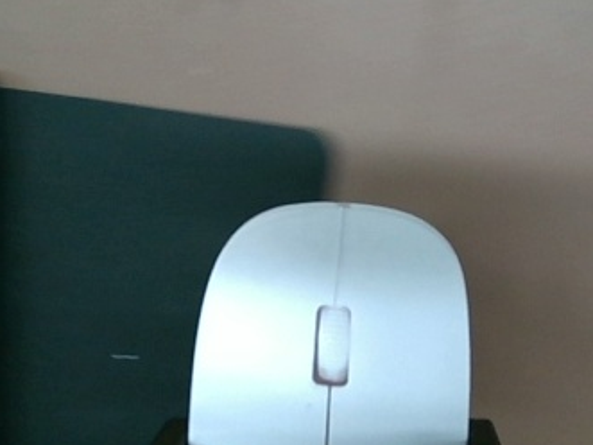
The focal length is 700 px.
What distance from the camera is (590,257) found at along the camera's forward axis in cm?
27.3

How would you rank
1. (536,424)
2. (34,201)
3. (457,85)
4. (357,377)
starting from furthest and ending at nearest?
(34,201)
(536,424)
(457,85)
(357,377)

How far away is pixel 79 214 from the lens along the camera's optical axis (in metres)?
0.311

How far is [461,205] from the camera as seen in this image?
0.915ft

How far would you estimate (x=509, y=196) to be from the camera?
27.4cm

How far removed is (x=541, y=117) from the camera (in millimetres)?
265

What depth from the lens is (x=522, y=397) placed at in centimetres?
29.1

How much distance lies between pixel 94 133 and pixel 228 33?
72mm

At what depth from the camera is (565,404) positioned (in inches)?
11.35

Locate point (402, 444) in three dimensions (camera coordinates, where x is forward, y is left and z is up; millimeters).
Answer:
(148, -23, -47)

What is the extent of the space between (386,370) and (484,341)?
155mm

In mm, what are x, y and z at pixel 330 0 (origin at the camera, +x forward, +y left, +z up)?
(272, -14, 88)

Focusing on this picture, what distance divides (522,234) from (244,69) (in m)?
0.132

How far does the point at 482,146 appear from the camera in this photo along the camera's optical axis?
272 millimetres

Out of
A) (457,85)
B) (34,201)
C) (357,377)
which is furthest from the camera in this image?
(34,201)

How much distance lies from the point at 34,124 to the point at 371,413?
0.219 metres

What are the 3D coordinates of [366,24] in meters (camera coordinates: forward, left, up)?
(0.271, -0.028, 0.079)

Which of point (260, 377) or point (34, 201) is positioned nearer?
point (260, 377)

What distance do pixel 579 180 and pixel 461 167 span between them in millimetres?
47

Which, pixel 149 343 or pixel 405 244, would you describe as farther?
pixel 149 343

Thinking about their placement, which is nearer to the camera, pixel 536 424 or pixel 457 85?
pixel 457 85

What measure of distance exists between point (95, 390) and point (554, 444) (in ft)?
0.673

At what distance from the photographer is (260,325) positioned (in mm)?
153
